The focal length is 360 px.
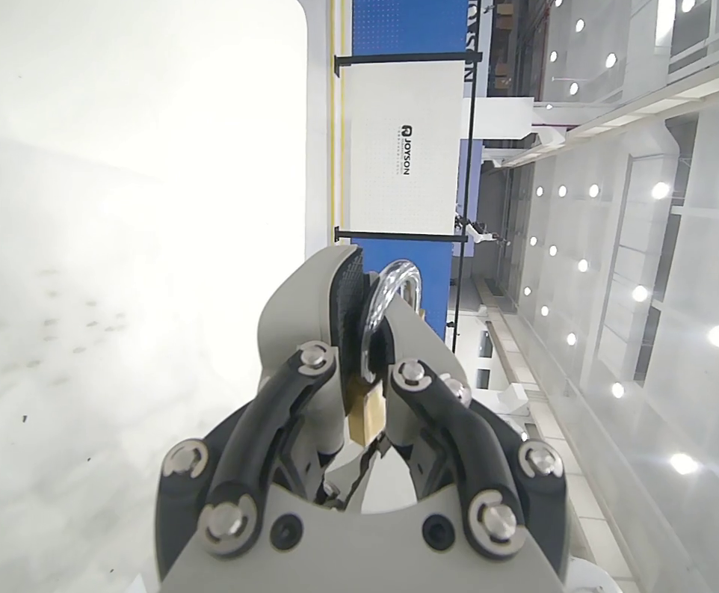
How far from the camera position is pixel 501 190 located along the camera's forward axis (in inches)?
382.17

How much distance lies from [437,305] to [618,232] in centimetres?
641.6

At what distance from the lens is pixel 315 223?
2.993m

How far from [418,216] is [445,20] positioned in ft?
5.063

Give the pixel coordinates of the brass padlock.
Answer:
(365, 415)

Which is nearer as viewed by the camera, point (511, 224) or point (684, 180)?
point (684, 180)

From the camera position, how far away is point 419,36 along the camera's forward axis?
2726 mm

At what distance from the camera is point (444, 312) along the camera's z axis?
11.150ft

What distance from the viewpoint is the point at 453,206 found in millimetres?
3105

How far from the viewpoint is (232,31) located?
1.202 ft

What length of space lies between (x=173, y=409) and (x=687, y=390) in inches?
315.13

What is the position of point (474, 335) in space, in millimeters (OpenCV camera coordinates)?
(3146, 1057, 9668)

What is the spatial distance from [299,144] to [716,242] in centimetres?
768.8

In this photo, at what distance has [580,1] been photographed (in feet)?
22.732

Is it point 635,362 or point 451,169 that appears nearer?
point 451,169

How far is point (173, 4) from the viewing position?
10.98 inches

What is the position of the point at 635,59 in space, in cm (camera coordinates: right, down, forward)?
(491.3, -421.4, 576.3)

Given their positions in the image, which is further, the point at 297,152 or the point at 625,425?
the point at 625,425
